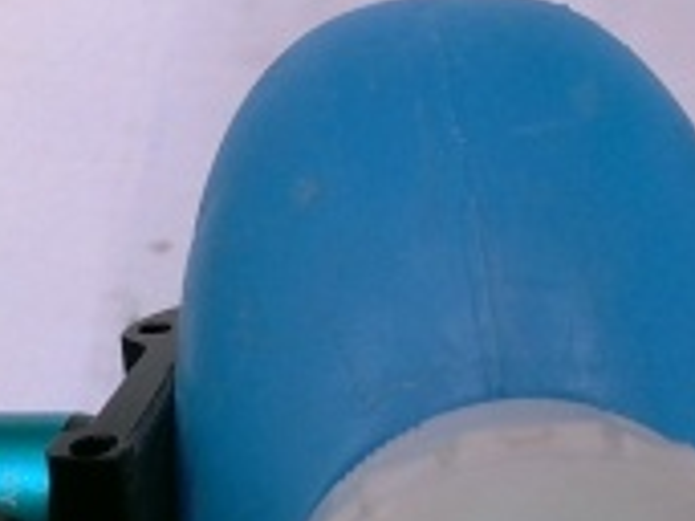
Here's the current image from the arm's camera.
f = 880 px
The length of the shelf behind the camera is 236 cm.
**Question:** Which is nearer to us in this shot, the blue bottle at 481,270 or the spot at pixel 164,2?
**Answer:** The blue bottle at 481,270

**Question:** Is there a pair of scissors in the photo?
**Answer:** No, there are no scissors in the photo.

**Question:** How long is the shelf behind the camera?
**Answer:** The shelf behind the camera is 236 cm long.

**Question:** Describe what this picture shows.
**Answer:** A close-up of a rounded blue plastic object with a whitish round part at the bottom, beside a black bracket and a teal metallic piece, against a pale background.

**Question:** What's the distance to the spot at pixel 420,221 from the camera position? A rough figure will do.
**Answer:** 3 inches

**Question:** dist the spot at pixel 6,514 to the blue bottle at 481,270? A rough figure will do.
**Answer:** 2 inches

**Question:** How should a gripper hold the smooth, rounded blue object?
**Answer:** Grip it gently but firmly on opposite sides, since its smooth, curved surface could slip.

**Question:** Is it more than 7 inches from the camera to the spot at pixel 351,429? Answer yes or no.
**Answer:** No

